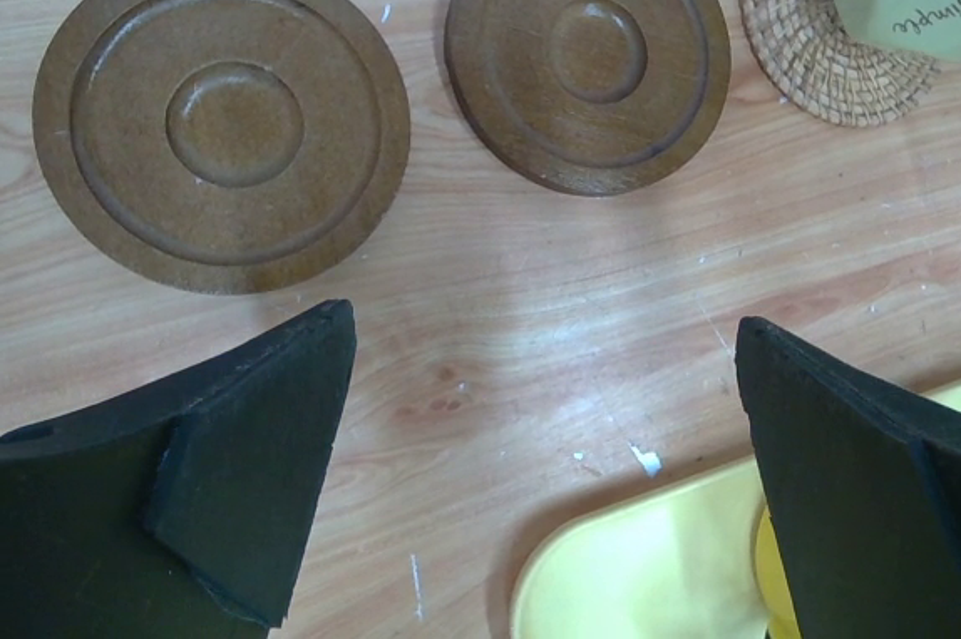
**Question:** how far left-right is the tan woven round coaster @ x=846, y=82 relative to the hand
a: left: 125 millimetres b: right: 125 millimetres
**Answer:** b

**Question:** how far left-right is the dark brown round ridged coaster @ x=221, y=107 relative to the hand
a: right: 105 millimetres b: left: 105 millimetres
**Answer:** b

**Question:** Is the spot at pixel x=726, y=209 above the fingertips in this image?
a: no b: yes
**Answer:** b

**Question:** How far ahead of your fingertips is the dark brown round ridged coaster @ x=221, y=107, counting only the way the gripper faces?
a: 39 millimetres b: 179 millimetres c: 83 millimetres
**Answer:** c

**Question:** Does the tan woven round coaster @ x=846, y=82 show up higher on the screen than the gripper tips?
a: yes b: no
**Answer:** a

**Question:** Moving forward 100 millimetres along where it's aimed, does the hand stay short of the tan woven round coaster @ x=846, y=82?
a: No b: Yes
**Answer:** b

